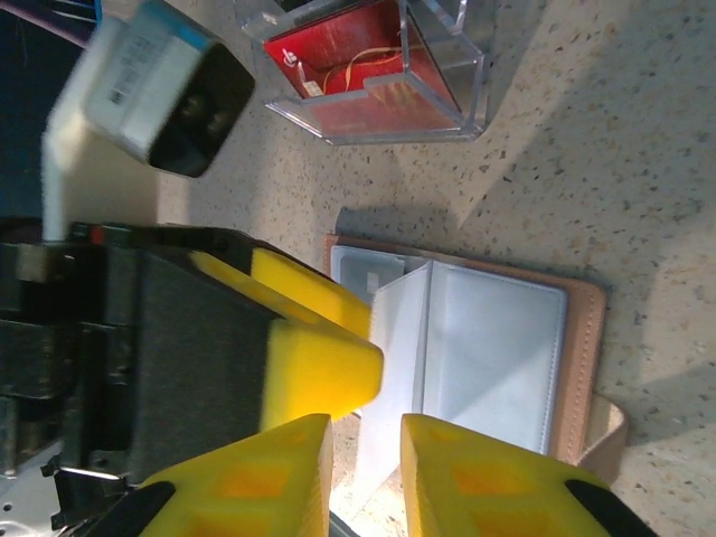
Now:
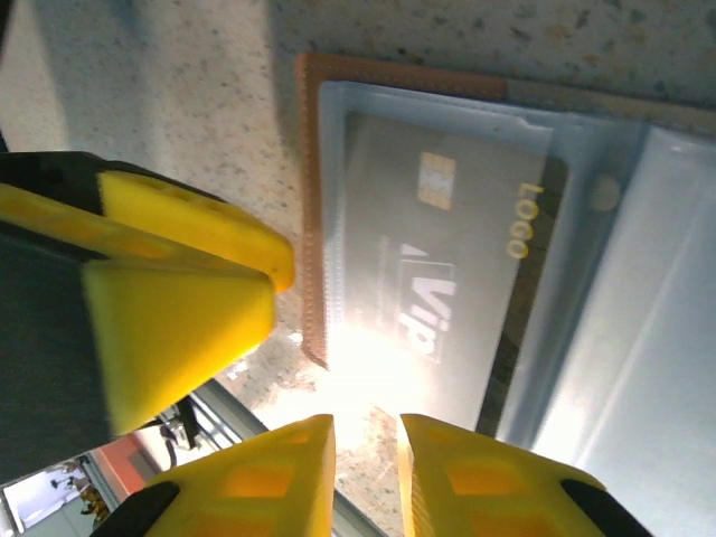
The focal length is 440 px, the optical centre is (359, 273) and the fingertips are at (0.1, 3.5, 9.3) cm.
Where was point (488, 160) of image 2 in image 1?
[388, 274]
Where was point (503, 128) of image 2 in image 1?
[391, 261]
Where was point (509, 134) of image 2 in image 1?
[393, 263]
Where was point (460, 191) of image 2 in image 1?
[380, 287]
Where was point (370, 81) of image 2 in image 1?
[351, 245]
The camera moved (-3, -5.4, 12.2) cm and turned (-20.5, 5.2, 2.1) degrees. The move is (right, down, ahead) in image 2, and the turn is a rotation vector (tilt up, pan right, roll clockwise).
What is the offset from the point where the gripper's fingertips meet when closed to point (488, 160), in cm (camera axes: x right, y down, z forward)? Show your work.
In image 1: (388, 274)
Lens distortion: small
With the camera's turn undone = (388, 274) rotated by (20.5, -5.2, -2.1) degrees = (345, 109)
Shift in x = 345 - 488 = -143 px
Pixels from centre = 345 - 359 = -14 px
Depth = (focal length * move right - pixels from centre * move ahead) / shift = (440 * (-3) - (-14) * 12.2) / (-143) = (-1320 - (-170.8)) / (-143) = -1149.2 / (-143) = 8.0 cm
Right of the camera = (x - centre x) * depth / focal length = (488 - 359) * 8.0 / 440 = 2.3 cm
Down from the camera = (y - centre y) * depth / focal length = (160 - 273) * 8.0 / 440 = -2.1 cm
Offset = (right, down, depth) - fingertips = (2.3, -2.1, 8.0) - (0.1, 3.5, 9.3) = (2.2, -5.6, -1.3) cm
Would the fingertips close on that exact spot? no
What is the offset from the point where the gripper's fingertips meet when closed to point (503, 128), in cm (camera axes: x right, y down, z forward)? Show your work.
In image 1: (391, 261)
Lens distortion: small
With the camera's turn undone = (391, 261) rotated by (20.5, -5.2, -2.1) degrees = (348, 94)
Shift in x = 348 - 503 = -155 px
Pixels from centre = 348 - 359 = -11 px
Depth = (focal length * move right - pixels from centre * move ahead) / shift = (440 * (-3) - (-11) * 12.2) / (-155) = (-1320 - (-134.2)) / (-155) = -1185.8 / (-155) = 7.7 cm
Right of the camera = (x - centre x) * depth / focal length = (503 - 359) * 7.7 / 440 = 2.5 cm
Down from the camera = (y - centre y) * depth / focal length = (128 - 273) * 7.7 / 440 = -2.5 cm
Offset = (right, down, depth) - fingertips = (2.5, -2.5, 7.7) - (0.1, 3.5, 9.3) = (2.4, -6.0, -1.6) cm
Would the fingertips close on that exact spot? no
